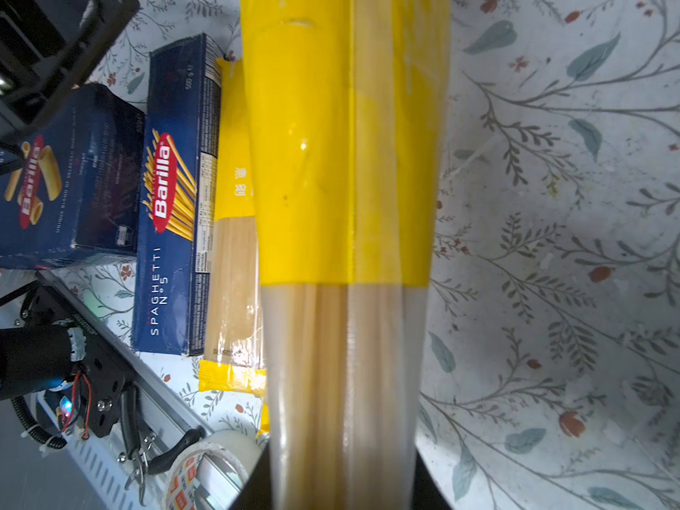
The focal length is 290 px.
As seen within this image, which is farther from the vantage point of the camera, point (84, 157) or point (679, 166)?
point (84, 157)

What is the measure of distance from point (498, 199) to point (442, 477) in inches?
6.63

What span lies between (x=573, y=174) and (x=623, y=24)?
0.09 m

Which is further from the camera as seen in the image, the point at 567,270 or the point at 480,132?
the point at 480,132

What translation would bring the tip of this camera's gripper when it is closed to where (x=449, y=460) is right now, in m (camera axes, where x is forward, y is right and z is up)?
(0.085, 0.068, -0.072)

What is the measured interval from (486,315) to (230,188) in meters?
0.21

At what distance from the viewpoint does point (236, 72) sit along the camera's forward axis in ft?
0.81

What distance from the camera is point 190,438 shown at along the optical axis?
0.807ft

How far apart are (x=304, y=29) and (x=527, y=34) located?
7.98 inches

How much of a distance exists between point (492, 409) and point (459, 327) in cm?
4.8

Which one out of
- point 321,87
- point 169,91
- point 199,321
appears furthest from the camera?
point 169,91

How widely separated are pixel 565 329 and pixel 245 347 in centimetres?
20.7

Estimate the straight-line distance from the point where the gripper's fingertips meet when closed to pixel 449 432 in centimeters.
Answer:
12.4

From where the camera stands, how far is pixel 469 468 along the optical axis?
0.576 feet

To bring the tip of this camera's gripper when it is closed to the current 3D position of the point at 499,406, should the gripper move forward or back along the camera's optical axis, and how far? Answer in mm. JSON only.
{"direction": "forward", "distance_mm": 77}

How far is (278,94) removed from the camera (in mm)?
62

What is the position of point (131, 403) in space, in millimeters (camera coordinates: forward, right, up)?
(280, -202, -135)

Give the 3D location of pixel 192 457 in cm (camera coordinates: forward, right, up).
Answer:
(23.5, -11.9, -15.4)

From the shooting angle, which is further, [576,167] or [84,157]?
[84,157]

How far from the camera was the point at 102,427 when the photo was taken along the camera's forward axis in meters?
0.29

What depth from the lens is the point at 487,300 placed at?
0.592 ft

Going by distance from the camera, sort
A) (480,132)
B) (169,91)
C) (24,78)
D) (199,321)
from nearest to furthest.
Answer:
1. (24,78)
2. (480,132)
3. (199,321)
4. (169,91)

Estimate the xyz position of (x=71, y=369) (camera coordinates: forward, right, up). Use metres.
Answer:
(0.306, -0.284, -0.114)

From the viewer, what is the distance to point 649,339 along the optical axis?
15.1 cm

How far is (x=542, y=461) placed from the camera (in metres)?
0.16

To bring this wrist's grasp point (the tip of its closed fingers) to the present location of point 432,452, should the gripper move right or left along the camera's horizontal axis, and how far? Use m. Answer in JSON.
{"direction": "right", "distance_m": 0.059}

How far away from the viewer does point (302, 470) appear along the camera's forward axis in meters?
0.06
